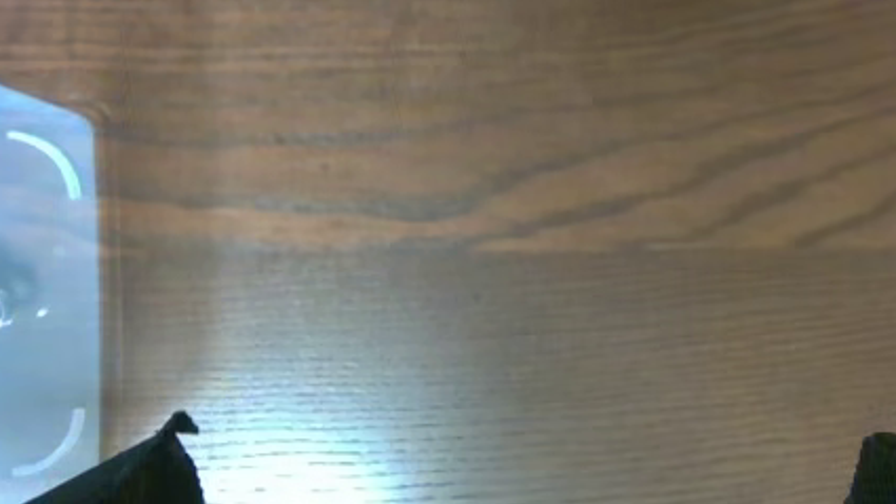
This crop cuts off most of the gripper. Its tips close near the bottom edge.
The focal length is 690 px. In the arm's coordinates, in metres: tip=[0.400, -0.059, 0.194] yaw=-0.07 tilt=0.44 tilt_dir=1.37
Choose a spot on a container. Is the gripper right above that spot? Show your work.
Container: pixel (11, 294)
Going straight down, the gripper lands at: (492, 321)
Error right in the image ~ -0.204 m
Error up in the image ~ 0.011 m
Image right, in the arm's axes = (cos(yaw), sin(yaw)) = (cos(-0.07), sin(-0.07)) = (0.998, -0.070)
Image up, in the arm's axes = (-sin(yaw), cos(yaw)) = (0.070, 0.998)
Move = error right * image right + error up * image up = -0.204 * (0.998, -0.070) + 0.011 * (0.070, 0.998) = (-0.203, 0.025) m
Target = tip + move = (0.400, -0.059) + (-0.203, 0.025) = (0.197, -0.034) m
Length of the move = sqrt((-0.203)**2 + 0.025**2) = 0.205 m
Lined up (within 0.02 m)? 0.205 >= 0.02, so no
